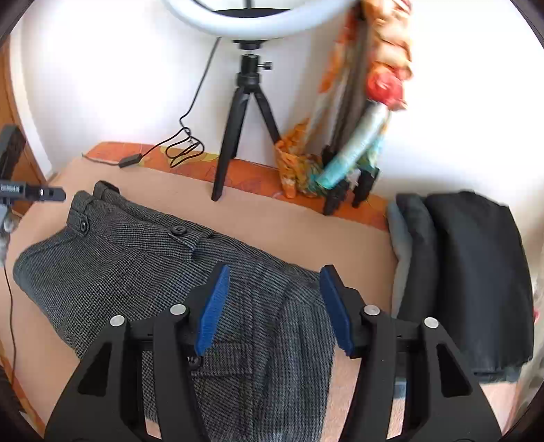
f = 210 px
Range to pixel <155, 233>? Roughly is fine. Don't use digits. -> twenty centimetres
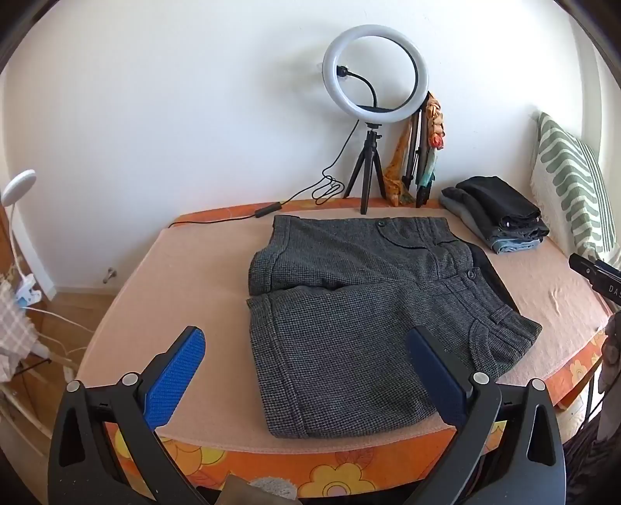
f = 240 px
Range to pixel <444, 358>? Roughly is fine. Don't use digits. -> seven centimetres
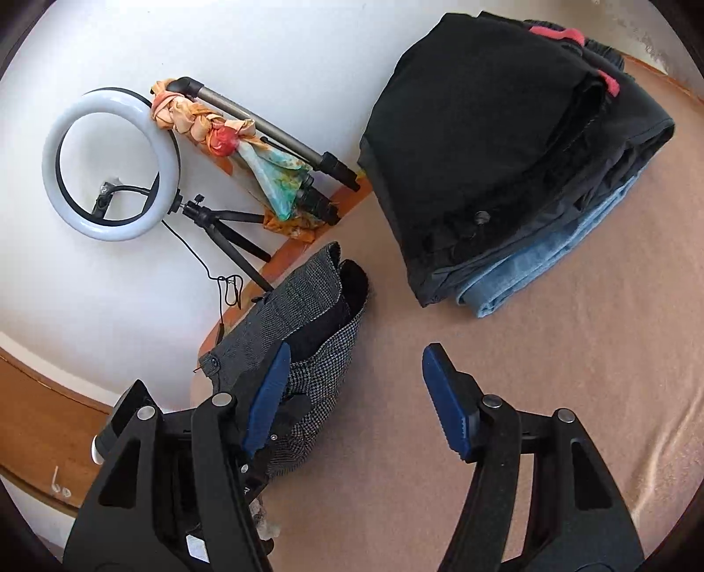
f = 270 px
Range to pixel <398, 57>? Roughly is fine. Don't use digits. -> twenty-seven centimetres
